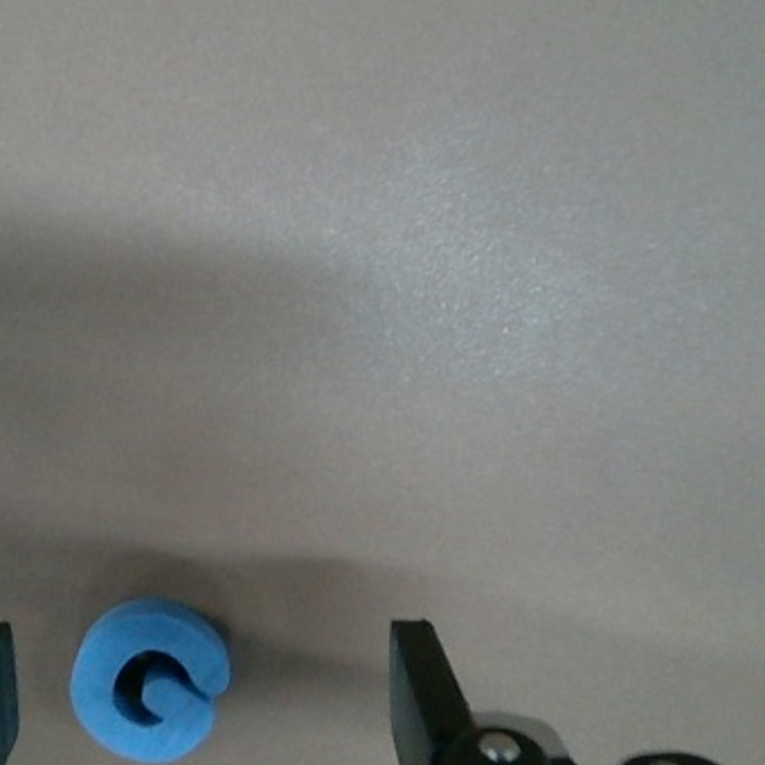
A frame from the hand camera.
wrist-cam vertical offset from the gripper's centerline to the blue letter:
Down: 1.2 centimeters.
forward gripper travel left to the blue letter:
1.2 centimeters.
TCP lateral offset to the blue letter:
Left: 1.2 centimeters.
